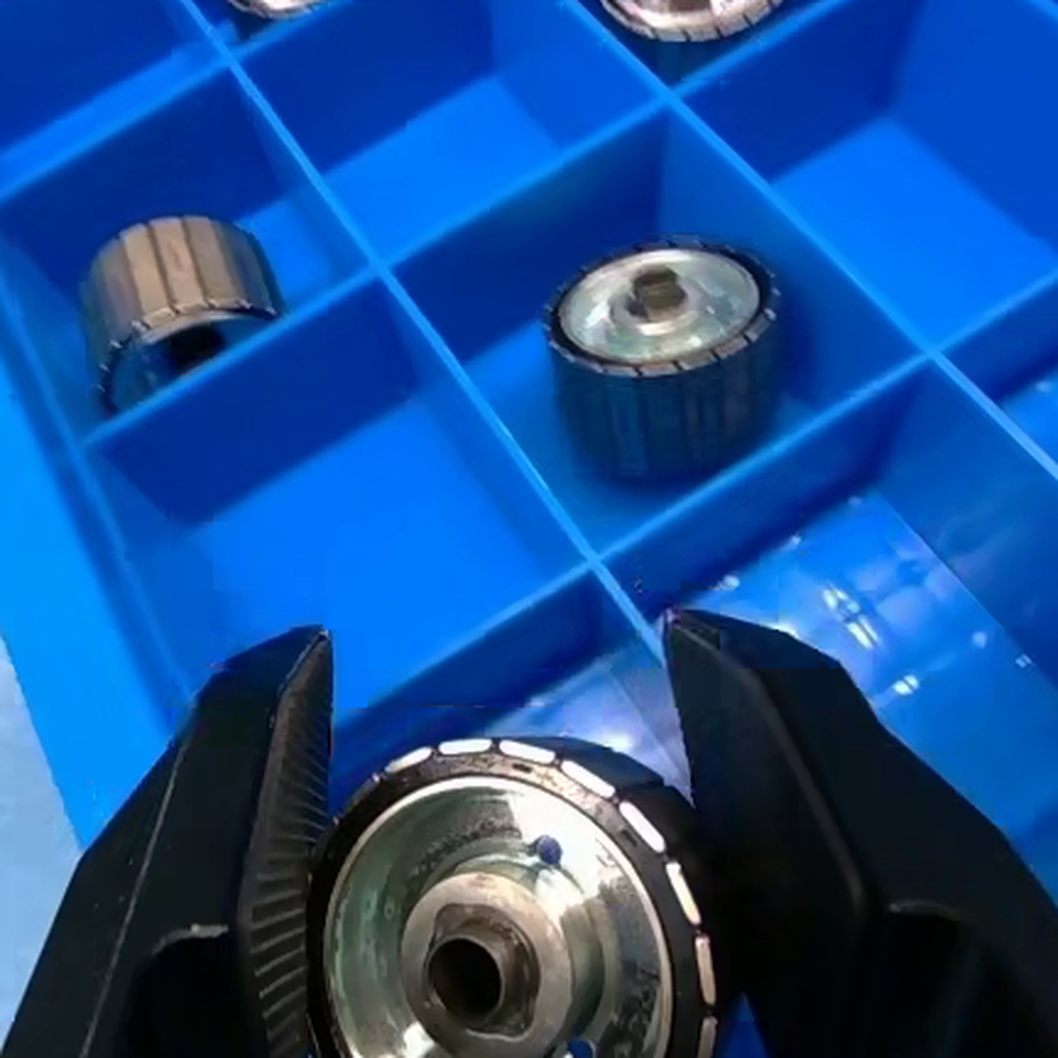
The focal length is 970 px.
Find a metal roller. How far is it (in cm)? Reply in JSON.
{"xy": [175, 290], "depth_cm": 15.3}
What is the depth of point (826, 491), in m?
0.139
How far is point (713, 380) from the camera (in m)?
0.134
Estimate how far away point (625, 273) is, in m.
0.145
